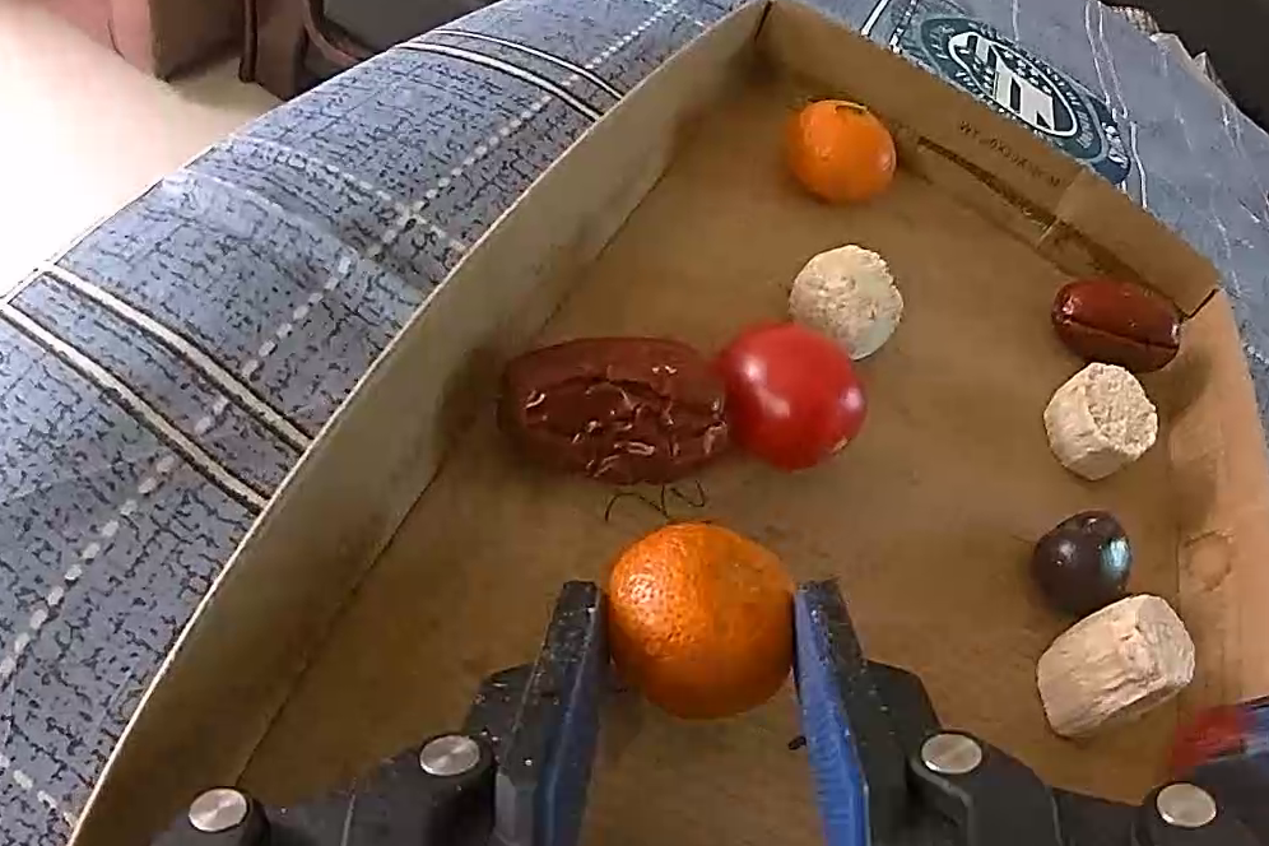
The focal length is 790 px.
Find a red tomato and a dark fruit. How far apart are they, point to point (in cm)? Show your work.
Red tomato: at (794, 390), depth ≈ 15.3 cm
Dark fruit: at (1084, 557), depth ≈ 16.4 cm
Gap in the image plane ≈ 8.0 cm
Depth gap = 16.4 - 15.3 = 1.1 cm
Straight-line distance = √(gap in the image plane² + depth gap²) = √(8.0² + 1.1²) = 8.1 cm
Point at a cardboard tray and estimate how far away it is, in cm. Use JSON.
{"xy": [404, 568], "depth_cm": 13.1}
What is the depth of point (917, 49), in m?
0.351
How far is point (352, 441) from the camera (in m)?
0.111
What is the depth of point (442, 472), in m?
0.144
